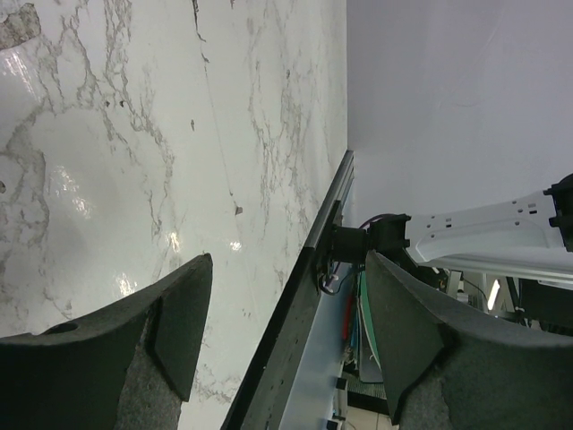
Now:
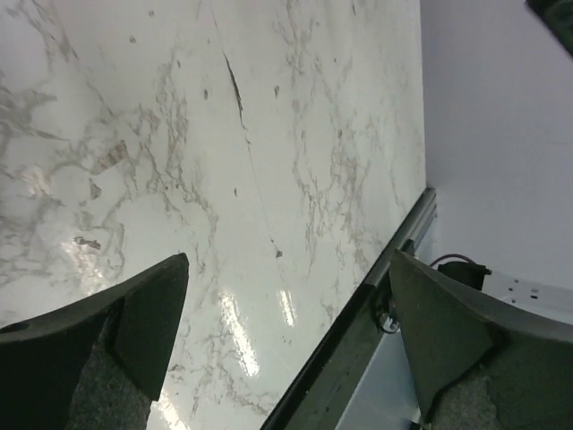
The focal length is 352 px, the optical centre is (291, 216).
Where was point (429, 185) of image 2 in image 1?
[349, 148]
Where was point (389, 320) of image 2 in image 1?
[325, 280]
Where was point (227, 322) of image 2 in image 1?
hidden
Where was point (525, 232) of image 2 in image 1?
[431, 190]
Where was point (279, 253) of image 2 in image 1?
[238, 210]
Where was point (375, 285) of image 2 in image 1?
[314, 247]
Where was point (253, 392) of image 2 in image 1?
[217, 379]
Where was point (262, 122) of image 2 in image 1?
[219, 36]
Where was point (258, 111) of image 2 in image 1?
[214, 20]
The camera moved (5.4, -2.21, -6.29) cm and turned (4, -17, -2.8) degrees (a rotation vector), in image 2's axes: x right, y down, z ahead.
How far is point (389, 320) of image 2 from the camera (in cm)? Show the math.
In image 1: (325, 280)
Lens distortion: small
Corrected for the turn = (325, 280) rotated by (-4, 17, 2.8) degrees = (434, 316)
Parallax in x = 434 - 389 = 45 px
Pixels from centre = 434 - 291 = 143 px
Depth = (focal length * move right - pixels from centre * move ahead) / parallax = (352 * 5.4 - 143 * (-6.29)) / 45 = (1900.8 - (-899.47)) / 45 = 2800.27 / 45 = 62.2 cm
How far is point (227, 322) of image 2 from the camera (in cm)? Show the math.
In image 1: hidden, so can't triangulate
Estimated depth ≈ 29.9 cm
